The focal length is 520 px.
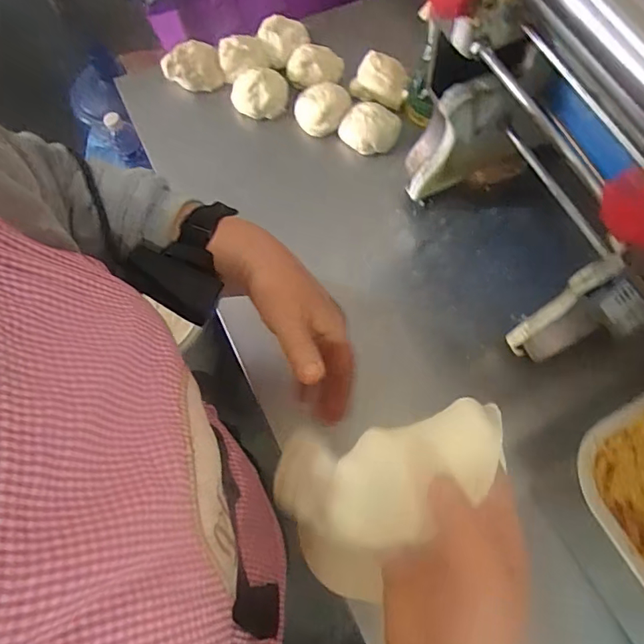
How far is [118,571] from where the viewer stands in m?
0.211

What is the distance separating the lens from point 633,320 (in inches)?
15.48

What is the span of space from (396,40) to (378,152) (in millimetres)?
209

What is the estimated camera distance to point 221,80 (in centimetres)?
69.5

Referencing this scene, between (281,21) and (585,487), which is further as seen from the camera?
(281,21)

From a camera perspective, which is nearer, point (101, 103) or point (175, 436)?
point (175, 436)

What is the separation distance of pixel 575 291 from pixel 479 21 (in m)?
0.231

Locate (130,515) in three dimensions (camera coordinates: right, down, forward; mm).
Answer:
(-83, 84, 226)

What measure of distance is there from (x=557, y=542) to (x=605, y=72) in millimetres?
439

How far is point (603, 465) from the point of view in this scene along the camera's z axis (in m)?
0.421

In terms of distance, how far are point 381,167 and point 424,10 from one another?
8.62 inches

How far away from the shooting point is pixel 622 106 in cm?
37.9

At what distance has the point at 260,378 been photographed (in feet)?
1.922

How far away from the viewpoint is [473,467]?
0.867 ft

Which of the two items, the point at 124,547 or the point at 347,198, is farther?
the point at 347,198

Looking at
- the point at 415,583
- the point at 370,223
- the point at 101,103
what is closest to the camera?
the point at 415,583

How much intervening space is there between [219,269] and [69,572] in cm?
24.6

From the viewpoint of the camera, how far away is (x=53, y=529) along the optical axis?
0.195 m

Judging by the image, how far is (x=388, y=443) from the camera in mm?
273

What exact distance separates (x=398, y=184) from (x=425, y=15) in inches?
9.54

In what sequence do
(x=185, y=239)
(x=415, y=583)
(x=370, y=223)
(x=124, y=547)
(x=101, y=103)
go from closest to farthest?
(x=124, y=547)
(x=415, y=583)
(x=185, y=239)
(x=370, y=223)
(x=101, y=103)

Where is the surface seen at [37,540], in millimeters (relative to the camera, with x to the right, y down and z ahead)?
(-102, 79, 187)

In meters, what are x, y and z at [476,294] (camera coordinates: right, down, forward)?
(0.186, -0.033, 0.628)
